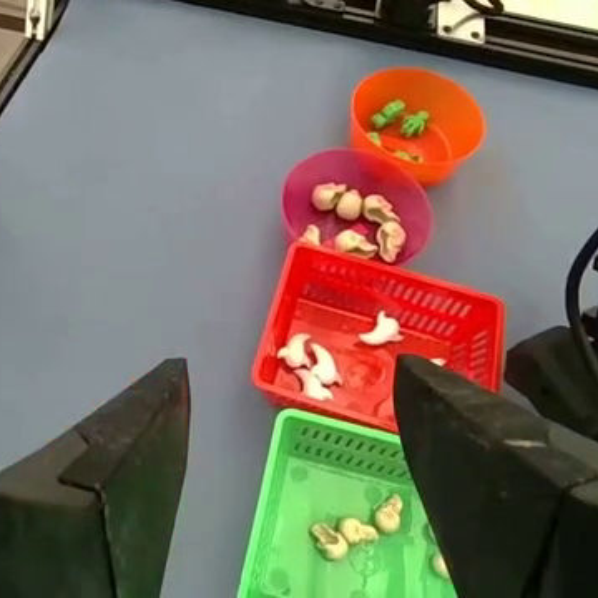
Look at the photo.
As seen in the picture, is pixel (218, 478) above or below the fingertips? Below.
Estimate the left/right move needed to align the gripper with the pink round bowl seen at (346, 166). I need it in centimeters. Right by 7.6 cm.
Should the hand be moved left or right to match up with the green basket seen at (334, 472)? Right.
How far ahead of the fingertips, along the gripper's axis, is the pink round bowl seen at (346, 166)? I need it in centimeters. 36.4 cm.
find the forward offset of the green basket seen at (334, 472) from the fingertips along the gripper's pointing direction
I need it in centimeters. 19.9 cm.
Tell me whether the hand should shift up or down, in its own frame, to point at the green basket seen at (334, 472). Down.
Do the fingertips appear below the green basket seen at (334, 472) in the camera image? No.
